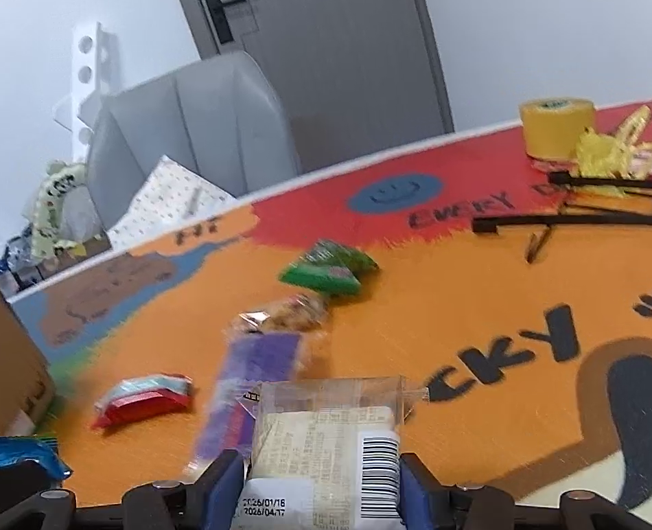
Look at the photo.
The range from the camera to the barcode label at <379, 476> is 12.3 centimetres.
In camera coordinates, the point at <122, 197> has a depth of 108.5 centimetres.
The distance between the camera and the point at <32, 310> comes out to 53.5 centimetres.
